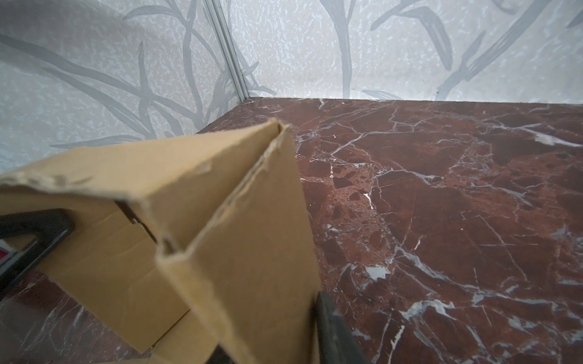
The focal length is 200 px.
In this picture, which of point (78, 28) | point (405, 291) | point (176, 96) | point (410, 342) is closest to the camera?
point (410, 342)

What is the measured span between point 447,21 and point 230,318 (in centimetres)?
52.5

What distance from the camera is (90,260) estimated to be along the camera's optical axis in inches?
5.53

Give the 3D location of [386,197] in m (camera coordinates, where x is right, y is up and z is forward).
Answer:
(0.132, -0.017, 0.265)

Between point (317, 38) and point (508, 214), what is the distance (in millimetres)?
492

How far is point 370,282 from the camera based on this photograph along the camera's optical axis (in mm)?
198

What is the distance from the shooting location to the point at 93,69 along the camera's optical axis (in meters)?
0.462

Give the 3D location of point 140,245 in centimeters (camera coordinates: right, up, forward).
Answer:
(-11.3, -4.5, 16.1)

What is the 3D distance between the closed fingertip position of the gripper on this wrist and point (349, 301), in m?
0.126

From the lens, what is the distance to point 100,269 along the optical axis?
14.6cm

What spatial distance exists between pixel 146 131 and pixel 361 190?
581mm

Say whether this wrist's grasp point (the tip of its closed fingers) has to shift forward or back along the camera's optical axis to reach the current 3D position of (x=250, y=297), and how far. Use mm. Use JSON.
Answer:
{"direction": "back", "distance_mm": 40}

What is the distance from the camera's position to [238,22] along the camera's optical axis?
0.607 m

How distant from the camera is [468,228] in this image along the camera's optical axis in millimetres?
212

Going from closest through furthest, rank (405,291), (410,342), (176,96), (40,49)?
(410,342)
(405,291)
(40,49)
(176,96)

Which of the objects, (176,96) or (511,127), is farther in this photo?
(176,96)

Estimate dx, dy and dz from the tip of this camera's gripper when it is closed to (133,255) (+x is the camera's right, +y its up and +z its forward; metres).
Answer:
(-0.116, -0.002, 0.065)

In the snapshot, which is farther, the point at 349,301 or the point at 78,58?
the point at 78,58

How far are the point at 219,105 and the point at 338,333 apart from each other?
0.754 meters

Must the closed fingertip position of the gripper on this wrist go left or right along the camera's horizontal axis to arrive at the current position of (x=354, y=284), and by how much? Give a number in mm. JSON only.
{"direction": "right", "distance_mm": 70}

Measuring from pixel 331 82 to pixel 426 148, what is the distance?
32.4cm

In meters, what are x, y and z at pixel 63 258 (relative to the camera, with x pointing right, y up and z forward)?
(-0.140, -0.045, 0.130)

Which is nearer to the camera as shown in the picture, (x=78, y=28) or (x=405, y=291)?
(x=405, y=291)

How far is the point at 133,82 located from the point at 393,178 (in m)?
0.628

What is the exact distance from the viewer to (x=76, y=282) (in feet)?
0.448

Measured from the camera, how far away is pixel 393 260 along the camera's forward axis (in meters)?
0.207

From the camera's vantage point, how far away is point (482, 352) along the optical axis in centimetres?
14.7
